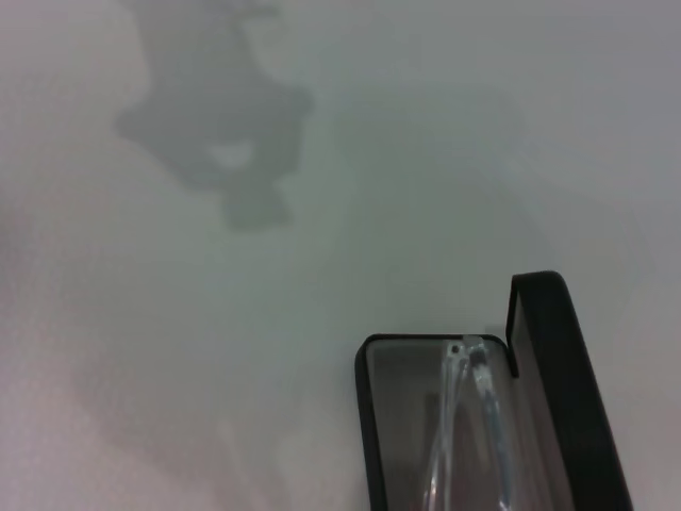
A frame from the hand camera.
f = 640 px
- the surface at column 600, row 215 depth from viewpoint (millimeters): 350
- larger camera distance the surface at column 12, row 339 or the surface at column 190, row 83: surface at column 190, row 83
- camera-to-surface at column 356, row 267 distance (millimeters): 294
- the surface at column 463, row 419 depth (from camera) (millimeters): 262
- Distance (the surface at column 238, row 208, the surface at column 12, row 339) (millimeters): 105
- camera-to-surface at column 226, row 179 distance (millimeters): 297
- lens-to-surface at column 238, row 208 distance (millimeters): 292
